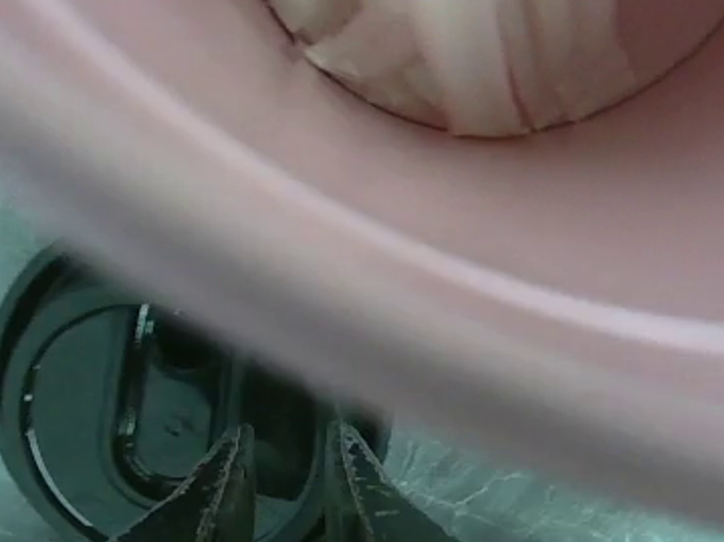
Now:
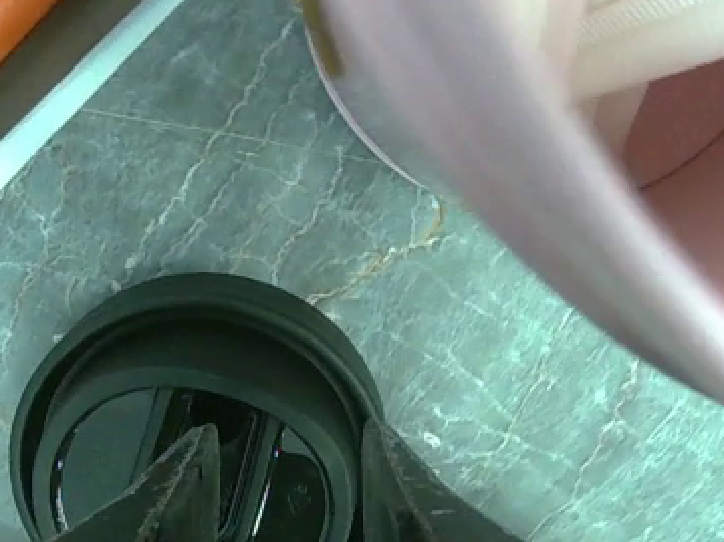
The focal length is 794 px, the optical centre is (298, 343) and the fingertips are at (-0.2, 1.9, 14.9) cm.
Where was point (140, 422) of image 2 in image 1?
[102, 352]
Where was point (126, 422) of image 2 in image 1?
[88, 355]
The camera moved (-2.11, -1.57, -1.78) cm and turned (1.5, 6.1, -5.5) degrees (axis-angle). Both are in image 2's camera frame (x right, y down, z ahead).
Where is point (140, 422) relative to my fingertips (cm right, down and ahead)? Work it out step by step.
Same point in image 1: (102, 352)
Lens distortion: small
Without the rotation = (102, 352) rotated by (-1.5, -6.1, 5.5) degrees = (9, 350)
Disparity in x = 9 - 140 = -131 px
Pixels from centre = 9 - 298 = -289 px
Depth = (focal length · move right - pixels from centre · move ahead) / disparity = (794 · (-2.11) - (-289) · (-1.78)) / (-131) = (-1675.34 - 514.42) / (-131) = -2189.76 / (-131) = 16.7 cm
Right of the camera = (x - centre x) · depth / focal length = (140 - 298) · 16.7 / 794 = -3.3 cm
Down from the camera = (y - centre y) · depth / focal length = (422 - 343) · 16.7 / 794 = 1.7 cm
Offset = (right, down, depth) - fingertips = (-3.3, 1.7, 16.7) - (-0.2, 1.9, 14.9) = (-3.1, -0.2, 1.8) cm
Between the fingers? maybe
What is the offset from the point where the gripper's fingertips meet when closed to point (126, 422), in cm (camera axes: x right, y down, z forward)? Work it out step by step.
Same point in image 1: (88, 355)
Lens distortion: small
Without the rotation = (88, 355) rotated by (-1.5, -6.1, 5.5) degrees = (-7, 352)
Disparity in x = -7 - 126 = -133 px
Pixels from centre = -7 - 298 = -305 px
Depth = (focal length · move right - pixels from centre · move ahead) / disparity = (794 · (-2.11) - (-305) · (-1.78)) / (-133) = (-1675.34 - 542.9) / (-133) = -2218.24 / (-133) = 16.7 cm
Right of the camera = (x - centre x) · depth / focal length = (126 - 298) · 16.7 / 794 = -3.6 cm
Down from the camera = (y - centre y) · depth / focal length = (422 - 343) · 16.7 / 794 = 1.7 cm
Offset = (right, down, depth) - fingertips = (-3.6, 1.7, 16.7) - (-0.2, 1.9, 14.9) = (-3.4, -0.2, 1.8) cm
Between the fingers? maybe
